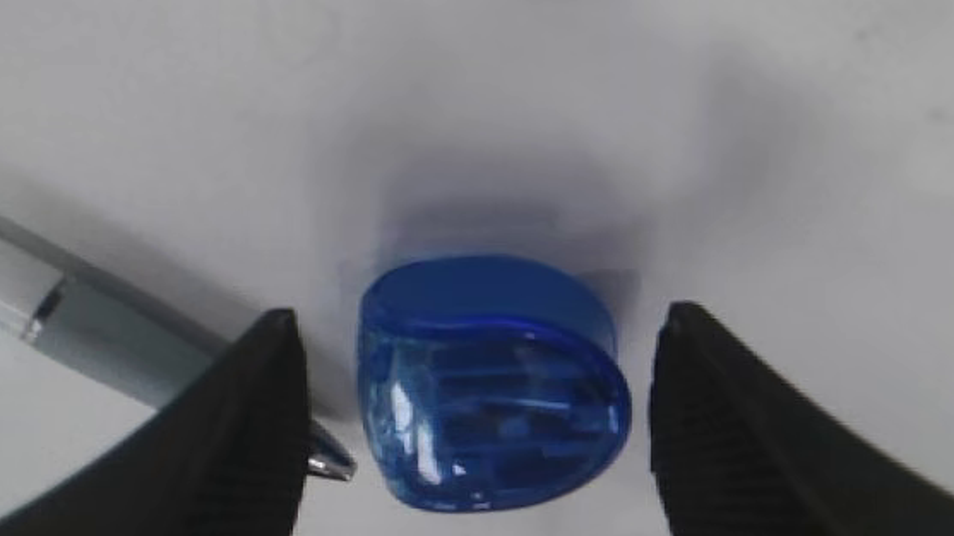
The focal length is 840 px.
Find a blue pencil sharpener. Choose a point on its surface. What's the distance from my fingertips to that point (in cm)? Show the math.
Where the fingertips would meet: pixel (475, 330), depth: about 12.1 cm
Blue pencil sharpener: pixel (490, 382), depth: about 12.1 cm
Ahead = object depth - fingertip depth = 12.1 - 12.1 = 0.0 cm
Right of the fingertips: about 0.2 cm
Down from the fingertips: about 0.7 cm
Straight-line distance = sqrt(ahead^2 + right^2 + down^2) = sqrt(0.0^2 + 0.2^2 + 0.7^2) = 0.7 cm
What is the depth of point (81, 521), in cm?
7.0
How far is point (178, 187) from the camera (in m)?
0.129
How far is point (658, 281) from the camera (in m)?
0.134
